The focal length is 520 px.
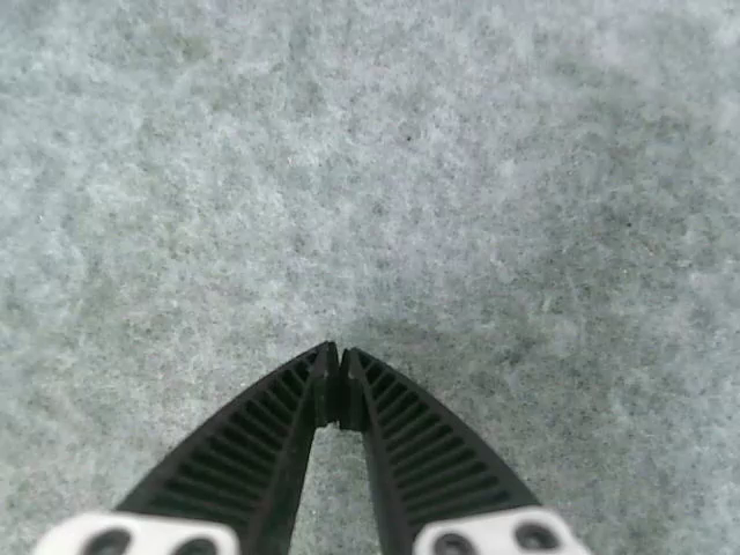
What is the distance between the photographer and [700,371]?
145 mm

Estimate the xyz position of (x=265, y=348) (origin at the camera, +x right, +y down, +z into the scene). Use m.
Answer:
(-0.026, 0.020, 0.137)

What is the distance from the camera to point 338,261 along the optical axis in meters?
0.140

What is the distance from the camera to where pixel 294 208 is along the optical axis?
141mm

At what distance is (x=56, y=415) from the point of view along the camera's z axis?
0.430ft

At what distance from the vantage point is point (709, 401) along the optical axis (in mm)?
144

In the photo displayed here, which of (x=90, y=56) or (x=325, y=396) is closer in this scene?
(x=325, y=396)

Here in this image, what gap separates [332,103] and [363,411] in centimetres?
8.3

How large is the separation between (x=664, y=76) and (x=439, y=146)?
6.9cm

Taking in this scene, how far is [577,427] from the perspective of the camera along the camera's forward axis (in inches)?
5.54

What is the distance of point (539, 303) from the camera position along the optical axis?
0.468 feet

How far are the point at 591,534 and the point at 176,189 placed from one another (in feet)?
0.467

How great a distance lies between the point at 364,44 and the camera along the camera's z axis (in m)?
0.147

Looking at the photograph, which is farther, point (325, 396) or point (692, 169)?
point (692, 169)

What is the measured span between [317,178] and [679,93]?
0.107 metres

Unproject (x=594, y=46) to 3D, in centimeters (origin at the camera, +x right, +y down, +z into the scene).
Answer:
(6.6, -6.4, 15.1)

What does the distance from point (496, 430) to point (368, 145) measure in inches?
3.30

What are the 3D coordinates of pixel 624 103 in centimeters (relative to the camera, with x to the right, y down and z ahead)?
(7.4, -4.8, 15.0)

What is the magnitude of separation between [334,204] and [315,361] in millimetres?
44

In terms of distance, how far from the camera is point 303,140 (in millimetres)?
143

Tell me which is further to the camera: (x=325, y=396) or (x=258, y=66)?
(x=258, y=66)
